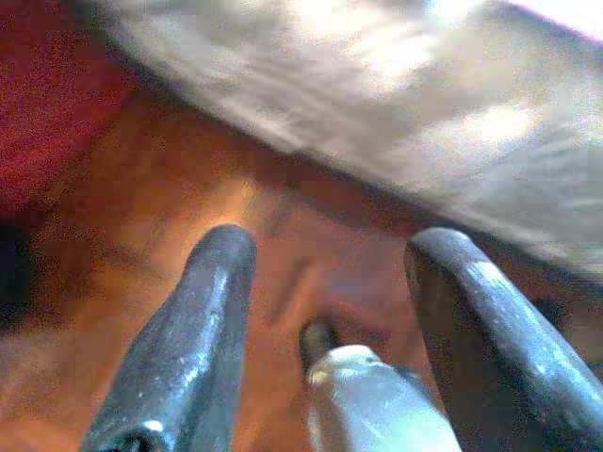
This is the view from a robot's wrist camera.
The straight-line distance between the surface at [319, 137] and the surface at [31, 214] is 0.691 metres.
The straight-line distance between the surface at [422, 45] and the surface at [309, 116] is 0.118 metres.
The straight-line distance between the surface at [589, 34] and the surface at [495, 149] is 0.087 metres.
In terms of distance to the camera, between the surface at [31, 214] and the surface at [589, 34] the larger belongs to the surface at [31, 214].
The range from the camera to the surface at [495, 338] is 0.062 metres.
